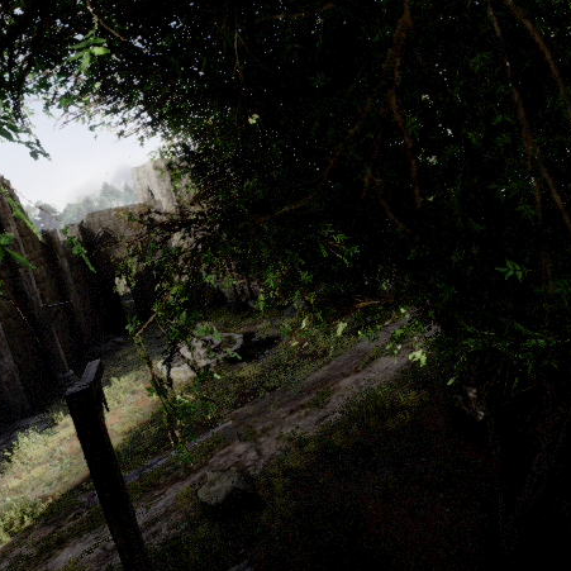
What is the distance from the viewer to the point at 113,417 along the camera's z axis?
17.5 meters

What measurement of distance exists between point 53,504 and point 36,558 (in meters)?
1.98

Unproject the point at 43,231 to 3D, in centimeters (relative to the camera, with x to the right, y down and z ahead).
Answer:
(-1598, -373, 2789)

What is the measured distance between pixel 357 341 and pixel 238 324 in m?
9.30

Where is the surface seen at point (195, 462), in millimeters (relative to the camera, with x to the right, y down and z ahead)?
(-2654, 5283, 12970)

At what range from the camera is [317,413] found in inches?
537

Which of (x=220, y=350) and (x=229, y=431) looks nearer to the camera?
(x=229, y=431)

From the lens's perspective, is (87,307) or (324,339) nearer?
(324,339)

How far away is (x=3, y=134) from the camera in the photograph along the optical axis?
1560 millimetres

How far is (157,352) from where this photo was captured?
2466cm

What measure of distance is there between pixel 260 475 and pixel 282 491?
883 mm

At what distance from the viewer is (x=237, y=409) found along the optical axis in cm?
1537

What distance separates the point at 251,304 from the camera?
1087 inches

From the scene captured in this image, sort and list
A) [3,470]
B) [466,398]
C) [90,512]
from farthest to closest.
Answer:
[3,470] > [90,512] > [466,398]

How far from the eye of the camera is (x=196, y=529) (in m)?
10.5

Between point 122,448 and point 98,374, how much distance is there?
954cm

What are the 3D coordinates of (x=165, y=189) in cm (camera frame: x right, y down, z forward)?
(-1075, -877, 3672)

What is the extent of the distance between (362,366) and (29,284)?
18865mm

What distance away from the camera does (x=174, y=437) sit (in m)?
14.8

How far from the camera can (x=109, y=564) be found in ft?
33.6

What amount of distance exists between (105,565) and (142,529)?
966 millimetres

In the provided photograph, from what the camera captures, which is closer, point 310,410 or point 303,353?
point 310,410

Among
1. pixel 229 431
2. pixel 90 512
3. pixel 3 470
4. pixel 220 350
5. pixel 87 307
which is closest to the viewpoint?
pixel 90 512
